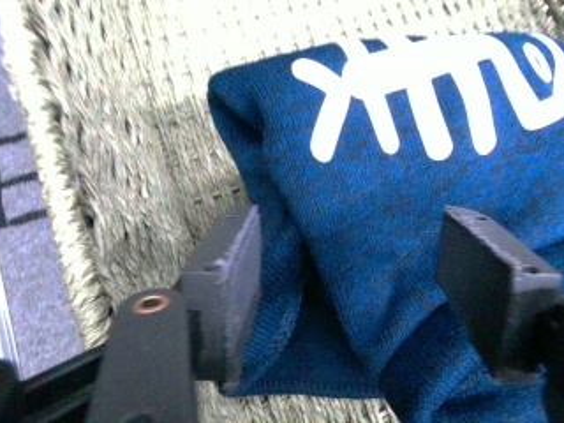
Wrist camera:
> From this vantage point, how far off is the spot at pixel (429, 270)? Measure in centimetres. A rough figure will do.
14 cm.
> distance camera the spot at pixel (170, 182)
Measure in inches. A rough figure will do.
8 in.
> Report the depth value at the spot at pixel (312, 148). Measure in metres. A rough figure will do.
0.13 m.
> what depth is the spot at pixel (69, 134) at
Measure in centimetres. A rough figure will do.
10 cm.
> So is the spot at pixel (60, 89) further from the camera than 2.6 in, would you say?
Yes.
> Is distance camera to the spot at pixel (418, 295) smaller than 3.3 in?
No.
